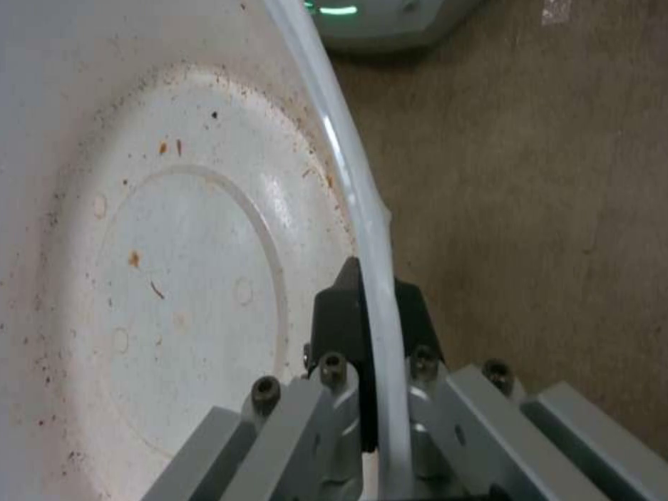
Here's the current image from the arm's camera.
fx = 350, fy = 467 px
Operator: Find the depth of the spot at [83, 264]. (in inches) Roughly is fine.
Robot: It's about 7 inches away.
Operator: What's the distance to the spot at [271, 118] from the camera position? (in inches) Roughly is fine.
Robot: Estimated at 7 inches.
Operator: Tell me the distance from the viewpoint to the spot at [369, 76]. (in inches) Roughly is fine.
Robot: The depth is 28 inches.
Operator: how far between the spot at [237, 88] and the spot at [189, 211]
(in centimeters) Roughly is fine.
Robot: I get 5 centimeters.
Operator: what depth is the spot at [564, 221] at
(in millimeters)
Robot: About 606 millimeters from the camera.
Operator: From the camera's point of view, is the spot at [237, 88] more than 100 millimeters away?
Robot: Yep
